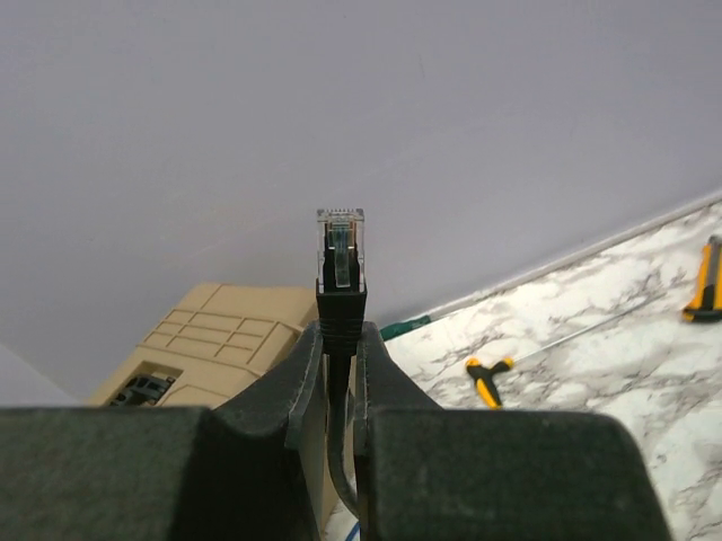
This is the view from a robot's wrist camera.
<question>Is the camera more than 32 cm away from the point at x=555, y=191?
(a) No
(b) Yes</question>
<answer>(b) Yes</answer>
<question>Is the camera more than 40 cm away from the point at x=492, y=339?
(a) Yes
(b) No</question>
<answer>(a) Yes</answer>
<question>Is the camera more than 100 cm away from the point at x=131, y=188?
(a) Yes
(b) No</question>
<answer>(b) No</answer>
